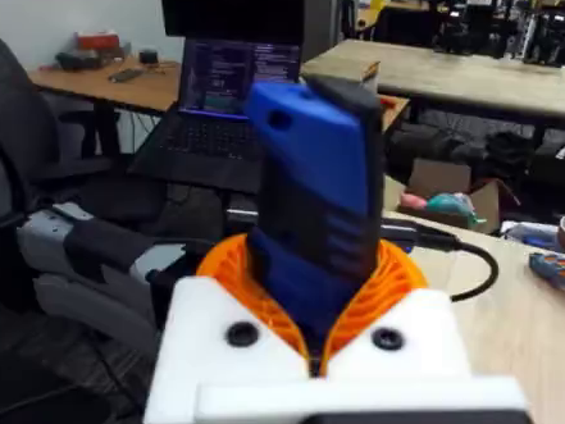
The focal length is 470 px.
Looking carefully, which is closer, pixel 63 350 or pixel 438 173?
pixel 438 173

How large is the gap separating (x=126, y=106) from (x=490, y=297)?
1.49 m

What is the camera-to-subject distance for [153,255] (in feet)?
1.42

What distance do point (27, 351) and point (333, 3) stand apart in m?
2.49

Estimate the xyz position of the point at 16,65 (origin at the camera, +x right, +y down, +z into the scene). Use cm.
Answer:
(-94.0, -51.7, 169.3)

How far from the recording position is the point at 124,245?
44.9cm

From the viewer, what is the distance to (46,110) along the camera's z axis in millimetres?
1829

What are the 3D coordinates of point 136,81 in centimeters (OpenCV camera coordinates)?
(-60.8, -54.7, 198.1)

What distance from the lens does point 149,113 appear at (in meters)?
1.74

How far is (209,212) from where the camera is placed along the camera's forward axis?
2.49 m

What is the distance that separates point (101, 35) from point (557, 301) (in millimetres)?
2195

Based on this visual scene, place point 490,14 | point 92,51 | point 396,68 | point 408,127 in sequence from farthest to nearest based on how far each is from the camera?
1. point 490,14
2. point 408,127
3. point 396,68
4. point 92,51

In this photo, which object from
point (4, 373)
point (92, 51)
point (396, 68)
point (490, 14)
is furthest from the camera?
point (490, 14)

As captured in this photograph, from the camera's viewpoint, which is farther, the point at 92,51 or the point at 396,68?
the point at 396,68

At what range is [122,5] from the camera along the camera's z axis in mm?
2504

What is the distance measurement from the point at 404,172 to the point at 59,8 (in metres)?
1.98

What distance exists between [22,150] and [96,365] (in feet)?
2.51

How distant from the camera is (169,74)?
6.861ft

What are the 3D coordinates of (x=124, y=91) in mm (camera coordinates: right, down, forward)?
(-616, -473, 1861)

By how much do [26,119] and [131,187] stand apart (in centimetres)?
40.9

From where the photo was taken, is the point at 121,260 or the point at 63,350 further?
the point at 63,350

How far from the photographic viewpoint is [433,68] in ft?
7.88

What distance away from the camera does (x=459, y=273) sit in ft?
2.44
